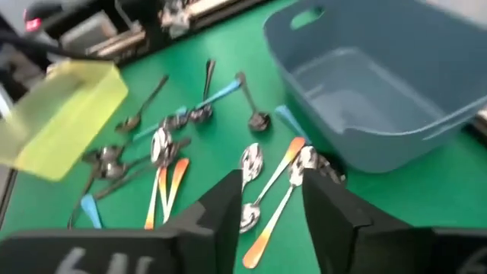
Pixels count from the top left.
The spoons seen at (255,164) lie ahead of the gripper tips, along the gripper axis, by 225 mm.
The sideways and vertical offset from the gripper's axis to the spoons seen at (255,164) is 2 mm to the right and 105 mm down.
